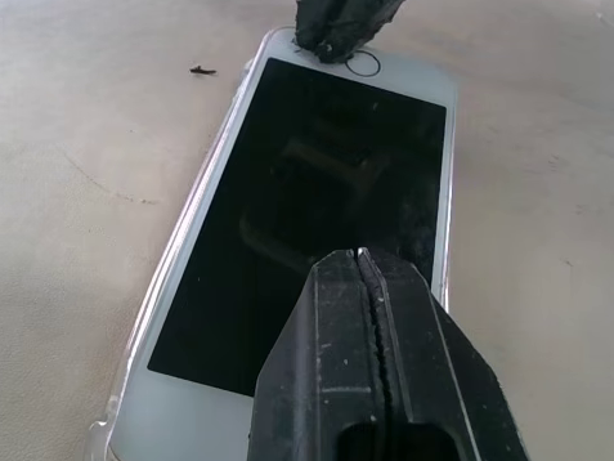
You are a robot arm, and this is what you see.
In camera coordinates, pixel (349,331) has a depth of 6.8 cm.
Measured from the camera, pixel (79,210) is 11.1 cm away.
Measured from the camera, the closer of pixel (453,258) and pixel (370,353) is pixel (370,353).
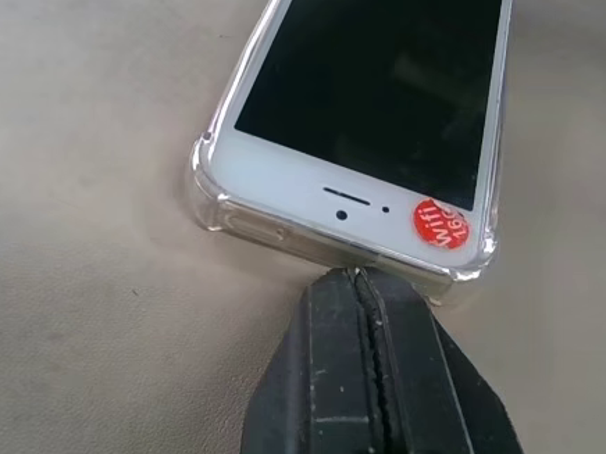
In camera coordinates, pixel (118,249) has a depth of 10.1 cm.
Measured from the camera, pixel (590,292) is 11.4 cm away.
Measured from the camera, the closer of the small red round sticker near (441,224) and pixel (434,14) is the small red round sticker near (441,224).
